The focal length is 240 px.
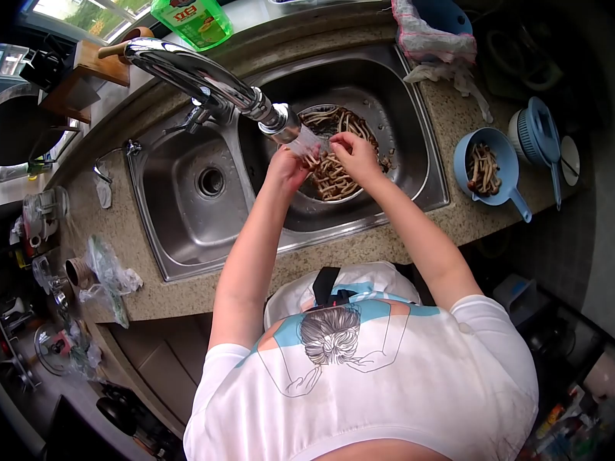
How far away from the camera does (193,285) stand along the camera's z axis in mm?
560

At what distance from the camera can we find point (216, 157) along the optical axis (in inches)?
26.11

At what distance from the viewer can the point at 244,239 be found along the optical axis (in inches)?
14.52

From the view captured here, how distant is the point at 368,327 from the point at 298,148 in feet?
1.080

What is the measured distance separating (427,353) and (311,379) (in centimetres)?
11.2

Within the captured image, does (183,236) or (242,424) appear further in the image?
(183,236)

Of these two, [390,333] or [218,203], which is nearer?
[390,333]

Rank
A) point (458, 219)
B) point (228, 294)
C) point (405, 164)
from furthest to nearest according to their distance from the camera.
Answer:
point (405, 164)
point (458, 219)
point (228, 294)

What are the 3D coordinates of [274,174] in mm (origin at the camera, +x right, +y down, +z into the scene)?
(-58, -98, 407)

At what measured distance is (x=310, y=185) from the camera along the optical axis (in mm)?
593

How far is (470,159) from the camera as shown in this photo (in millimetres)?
429

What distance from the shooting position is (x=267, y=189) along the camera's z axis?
40.1cm

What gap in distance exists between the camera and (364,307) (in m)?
0.247

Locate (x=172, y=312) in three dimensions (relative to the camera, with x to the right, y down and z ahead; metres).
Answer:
(-0.396, 0.241, 0.582)

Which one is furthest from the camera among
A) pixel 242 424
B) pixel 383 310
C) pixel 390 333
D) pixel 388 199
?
pixel 388 199

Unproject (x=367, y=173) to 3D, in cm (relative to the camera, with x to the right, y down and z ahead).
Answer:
(10.1, -9.5, 38.4)

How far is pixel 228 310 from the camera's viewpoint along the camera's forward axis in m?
0.311

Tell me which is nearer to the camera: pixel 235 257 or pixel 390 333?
pixel 390 333

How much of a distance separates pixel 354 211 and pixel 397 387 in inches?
20.59

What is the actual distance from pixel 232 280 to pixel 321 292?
5.57 inches

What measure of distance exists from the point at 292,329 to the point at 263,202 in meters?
0.226

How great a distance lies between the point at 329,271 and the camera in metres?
0.427

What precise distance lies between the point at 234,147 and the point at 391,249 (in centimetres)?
42.6
